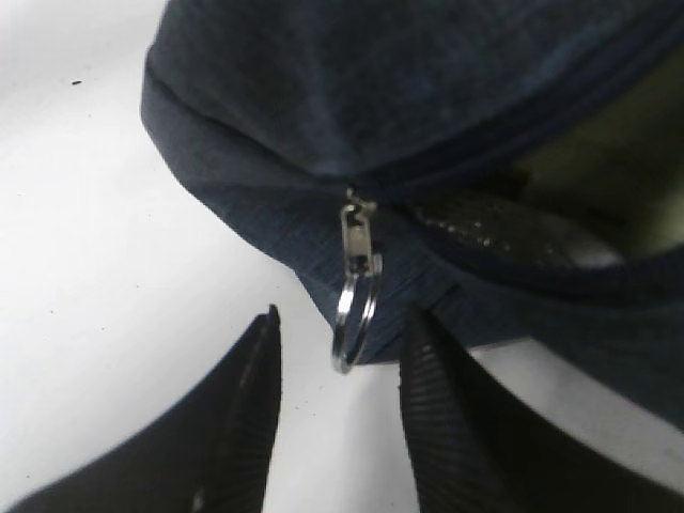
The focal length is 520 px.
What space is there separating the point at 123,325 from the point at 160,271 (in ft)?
0.095

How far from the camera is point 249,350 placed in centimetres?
9.7

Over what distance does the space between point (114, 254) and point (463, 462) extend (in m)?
0.223

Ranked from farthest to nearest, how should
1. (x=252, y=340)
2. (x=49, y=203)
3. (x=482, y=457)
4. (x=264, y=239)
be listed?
(x=49, y=203) > (x=264, y=239) > (x=252, y=340) > (x=482, y=457)

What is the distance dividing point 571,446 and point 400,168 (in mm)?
44

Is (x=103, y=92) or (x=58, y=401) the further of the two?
(x=103, y=92)

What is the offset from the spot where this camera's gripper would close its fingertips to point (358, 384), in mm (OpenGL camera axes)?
(7, -34, -89)

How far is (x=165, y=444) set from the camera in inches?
2.75

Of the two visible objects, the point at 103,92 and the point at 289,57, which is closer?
the point at 289,57

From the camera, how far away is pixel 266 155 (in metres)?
0.124

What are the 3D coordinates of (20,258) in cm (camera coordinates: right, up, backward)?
(-15.9, -1.1, -26.0)

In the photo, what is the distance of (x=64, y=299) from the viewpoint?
24.2 centimetres

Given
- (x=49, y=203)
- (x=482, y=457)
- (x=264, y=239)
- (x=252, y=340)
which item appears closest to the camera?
(x=482, y=457)

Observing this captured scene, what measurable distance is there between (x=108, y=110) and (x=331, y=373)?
226 mm

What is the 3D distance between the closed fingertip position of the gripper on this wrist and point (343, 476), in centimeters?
9.3

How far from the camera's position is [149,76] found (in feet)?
0.405

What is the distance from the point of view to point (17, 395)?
215mm

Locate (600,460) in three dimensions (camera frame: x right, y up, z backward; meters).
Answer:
(0.032, -0.028, -0.067)

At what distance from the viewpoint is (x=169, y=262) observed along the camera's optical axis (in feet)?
0.814

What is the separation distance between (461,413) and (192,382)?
157 mm

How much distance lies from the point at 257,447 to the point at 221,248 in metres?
0.165

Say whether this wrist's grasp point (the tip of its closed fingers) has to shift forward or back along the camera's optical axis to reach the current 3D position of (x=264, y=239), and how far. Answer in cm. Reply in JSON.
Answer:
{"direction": "forward", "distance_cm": 5.7}

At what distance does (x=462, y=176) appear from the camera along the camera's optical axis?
0.233 ft

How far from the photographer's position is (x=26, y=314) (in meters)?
0.239

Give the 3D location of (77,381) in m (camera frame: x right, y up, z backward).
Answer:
(-0.109, -0.059, -0.217)

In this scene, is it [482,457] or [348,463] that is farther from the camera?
[348,463]

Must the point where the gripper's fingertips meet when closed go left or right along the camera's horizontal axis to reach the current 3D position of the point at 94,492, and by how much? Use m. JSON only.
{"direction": "left", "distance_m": 0.027}
